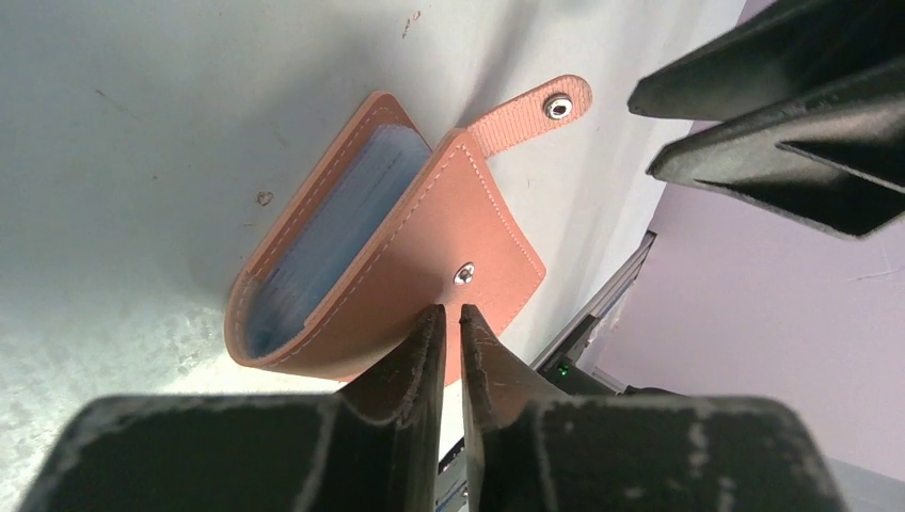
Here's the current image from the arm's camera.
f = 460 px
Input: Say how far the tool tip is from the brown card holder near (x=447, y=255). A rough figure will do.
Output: Around 26mm
